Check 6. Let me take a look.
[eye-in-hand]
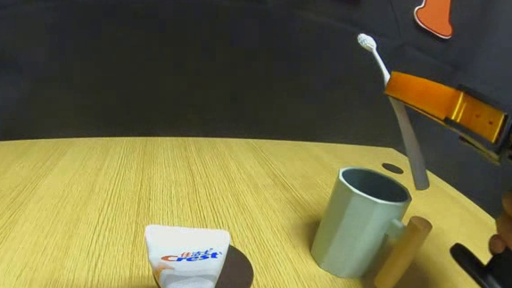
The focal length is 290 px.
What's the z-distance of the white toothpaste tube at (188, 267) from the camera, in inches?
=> 5.2
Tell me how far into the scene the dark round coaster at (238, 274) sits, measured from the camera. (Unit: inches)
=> 9.1
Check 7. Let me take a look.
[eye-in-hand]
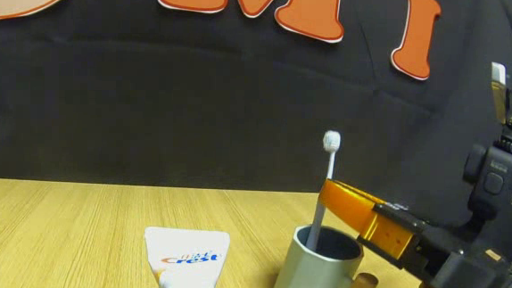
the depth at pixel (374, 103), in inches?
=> 25.5
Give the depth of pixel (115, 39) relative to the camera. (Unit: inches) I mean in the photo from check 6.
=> 16.7
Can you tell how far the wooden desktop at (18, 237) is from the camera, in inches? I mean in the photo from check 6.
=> 8.2
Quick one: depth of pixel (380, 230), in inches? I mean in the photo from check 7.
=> 7.8
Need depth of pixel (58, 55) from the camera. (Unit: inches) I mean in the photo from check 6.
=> 15.8
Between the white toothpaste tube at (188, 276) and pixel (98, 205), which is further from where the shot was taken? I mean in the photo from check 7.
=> pixel (98, 205)
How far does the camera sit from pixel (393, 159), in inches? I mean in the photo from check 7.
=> 28.2
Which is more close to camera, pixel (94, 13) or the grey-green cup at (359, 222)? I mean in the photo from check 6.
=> grey-green cup at (359, 222)
